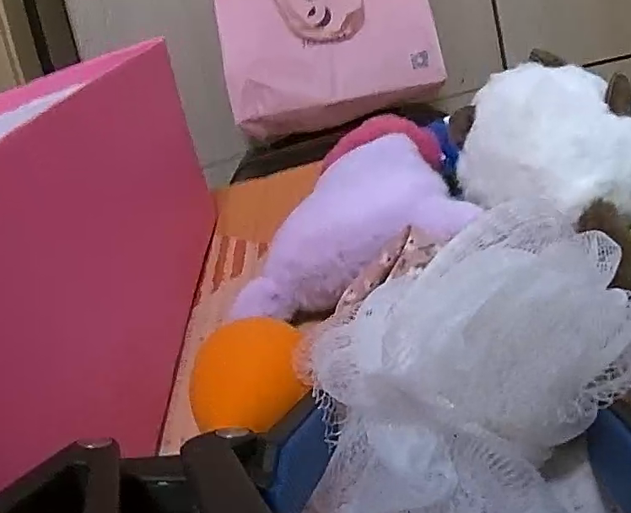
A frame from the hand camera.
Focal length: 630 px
[INFO] pixel (412,202) depth (from camera): 22.3 cm.
[INFO] depth offset pixel (155,316) relative to pixel (21,319): 9.1 cm.
[INFO] estimated depth of pixel (584,40): 104.3 cm.
[INFO] nearest to cam (pixel (242,45)|pixel (81,415)): Pixel (81,415).
